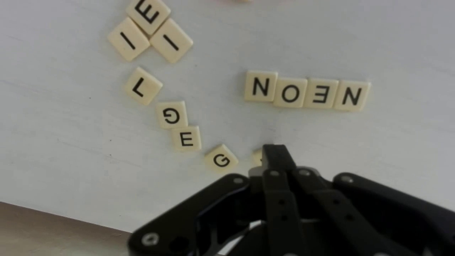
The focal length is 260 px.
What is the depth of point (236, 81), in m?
0.163
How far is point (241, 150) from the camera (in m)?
0.188
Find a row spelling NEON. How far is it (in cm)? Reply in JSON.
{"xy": [312, 93], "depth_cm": 16.2}
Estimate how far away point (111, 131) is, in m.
0.184
